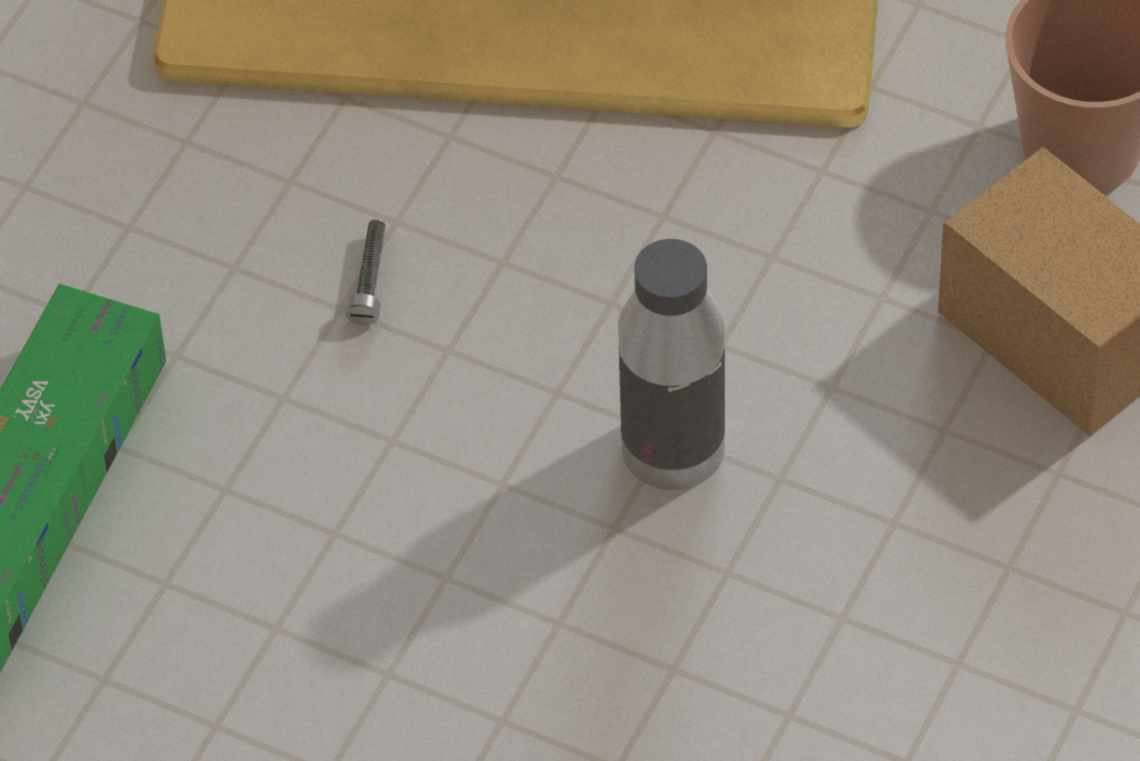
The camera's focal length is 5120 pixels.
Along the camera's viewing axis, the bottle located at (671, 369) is 7.0 ft out.
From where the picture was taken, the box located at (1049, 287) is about 7.1 ft away.
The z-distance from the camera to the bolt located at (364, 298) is 7.3 ft.
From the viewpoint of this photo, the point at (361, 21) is 7.6 ft away.
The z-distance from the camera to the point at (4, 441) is 7.1 ft.
